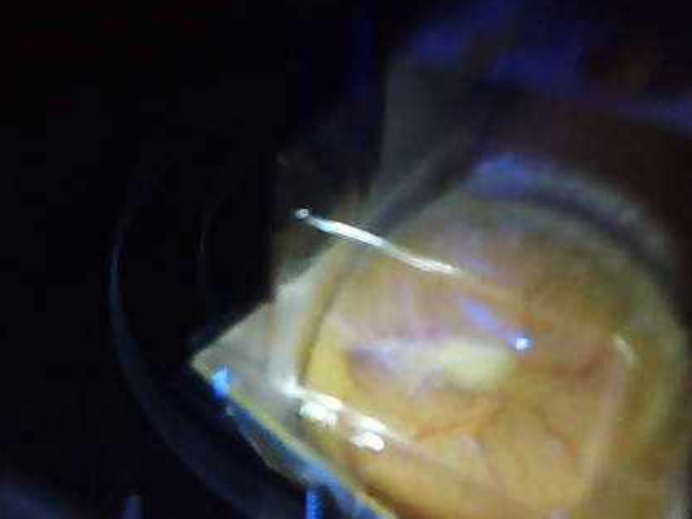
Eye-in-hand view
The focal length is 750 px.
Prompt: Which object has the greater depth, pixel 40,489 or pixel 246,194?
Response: pixel 246,194

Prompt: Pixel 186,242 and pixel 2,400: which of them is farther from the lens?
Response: pixel 186,242

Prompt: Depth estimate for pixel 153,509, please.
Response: 13.7 cm

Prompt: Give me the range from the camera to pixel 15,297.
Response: 17.0 cm

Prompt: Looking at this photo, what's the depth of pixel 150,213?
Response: 19.0 cm

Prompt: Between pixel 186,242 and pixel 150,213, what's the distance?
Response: 1.5 cm

